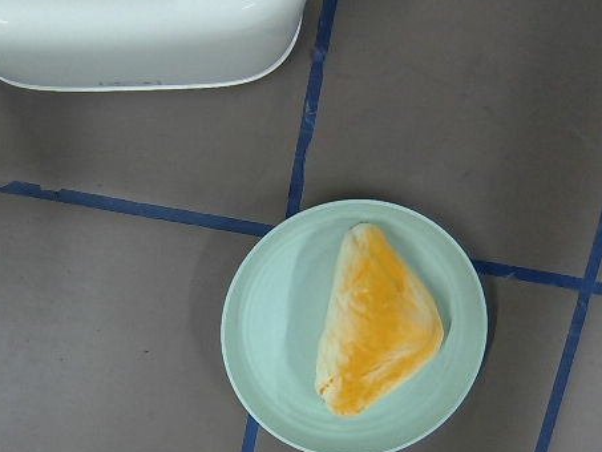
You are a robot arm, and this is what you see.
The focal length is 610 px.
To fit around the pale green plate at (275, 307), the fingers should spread 0.200 metres.
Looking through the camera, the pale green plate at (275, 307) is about 0.476 metres away.
